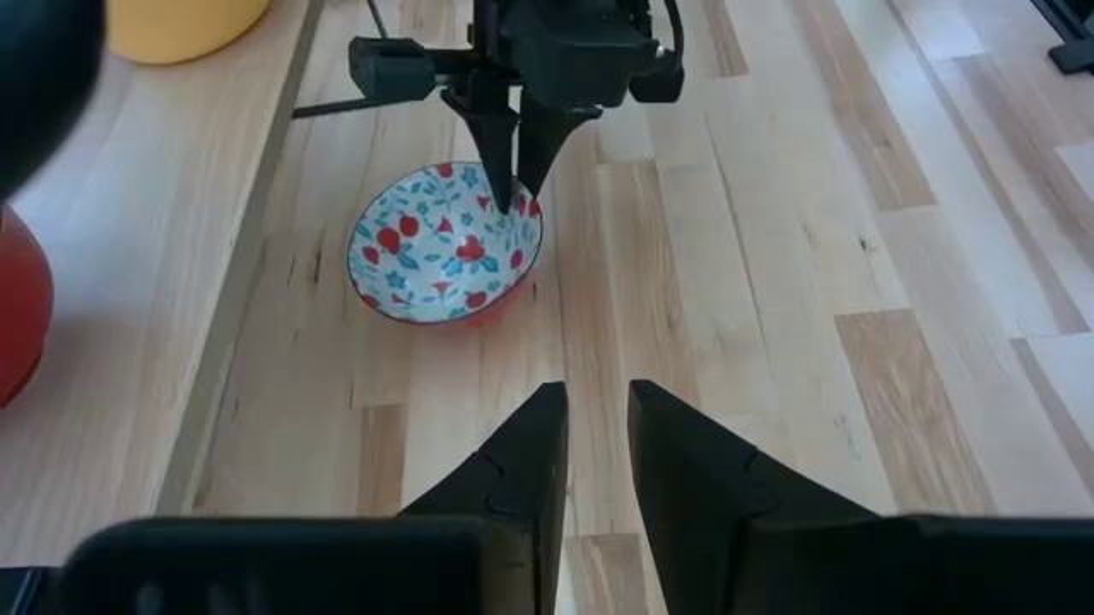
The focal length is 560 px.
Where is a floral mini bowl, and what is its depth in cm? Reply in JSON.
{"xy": [441, 255], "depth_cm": 38.3}
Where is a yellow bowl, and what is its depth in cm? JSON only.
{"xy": [161, 31], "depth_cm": 28.2}
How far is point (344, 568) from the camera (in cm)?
3.5
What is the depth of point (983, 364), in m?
0.31
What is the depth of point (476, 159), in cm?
44.0
